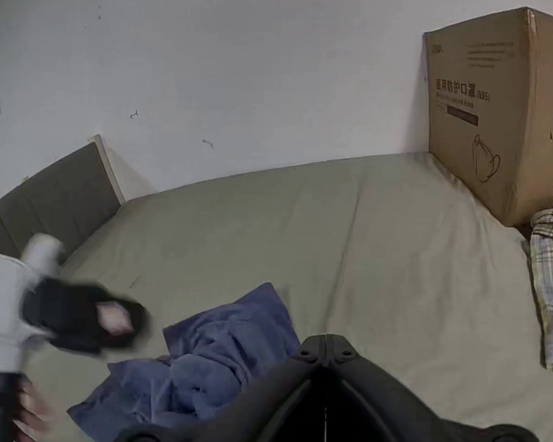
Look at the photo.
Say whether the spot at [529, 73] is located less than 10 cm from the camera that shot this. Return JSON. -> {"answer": false}
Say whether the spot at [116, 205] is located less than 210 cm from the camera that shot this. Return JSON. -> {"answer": true}
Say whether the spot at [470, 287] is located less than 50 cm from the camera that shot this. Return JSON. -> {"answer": true}
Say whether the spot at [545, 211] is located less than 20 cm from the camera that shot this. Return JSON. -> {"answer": false}
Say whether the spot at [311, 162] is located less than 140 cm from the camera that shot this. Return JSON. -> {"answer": true}
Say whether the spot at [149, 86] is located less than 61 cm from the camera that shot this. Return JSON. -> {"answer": false}
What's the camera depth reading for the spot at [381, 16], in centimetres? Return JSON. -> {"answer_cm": 72}
